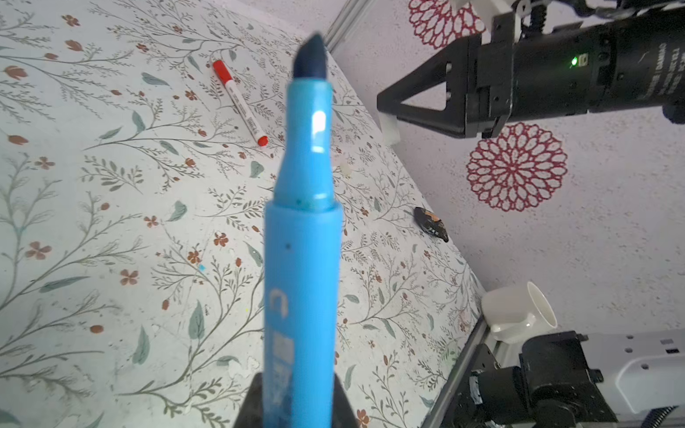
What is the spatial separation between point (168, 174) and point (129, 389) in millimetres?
189

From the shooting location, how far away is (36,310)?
6.66 inches

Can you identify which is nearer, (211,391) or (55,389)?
(55,389)

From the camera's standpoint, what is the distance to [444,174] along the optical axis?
2.455ft

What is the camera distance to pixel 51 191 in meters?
0.207

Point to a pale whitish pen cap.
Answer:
(392,131)

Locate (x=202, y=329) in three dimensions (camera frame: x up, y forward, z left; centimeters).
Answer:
(-9.4, 24.0, 12.2)

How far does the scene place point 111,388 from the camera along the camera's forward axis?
0.179 metres

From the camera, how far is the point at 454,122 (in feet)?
0.842

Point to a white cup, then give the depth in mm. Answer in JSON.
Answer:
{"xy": [517, 310], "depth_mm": 569}

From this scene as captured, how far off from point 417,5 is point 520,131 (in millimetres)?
357

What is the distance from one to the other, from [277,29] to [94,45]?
1.414 ft

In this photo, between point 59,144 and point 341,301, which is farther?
point 341,301

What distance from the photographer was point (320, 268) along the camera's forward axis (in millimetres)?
53

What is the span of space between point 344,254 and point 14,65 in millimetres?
402

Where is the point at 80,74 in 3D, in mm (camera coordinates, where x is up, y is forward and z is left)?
(138, 273, 273)

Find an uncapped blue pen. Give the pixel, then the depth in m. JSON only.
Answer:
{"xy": [302, 255], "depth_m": 0.052}

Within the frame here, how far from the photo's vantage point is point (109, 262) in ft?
0.699

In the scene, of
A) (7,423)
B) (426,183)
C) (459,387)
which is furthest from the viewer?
(426,183)

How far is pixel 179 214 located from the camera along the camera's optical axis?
10.89 inches
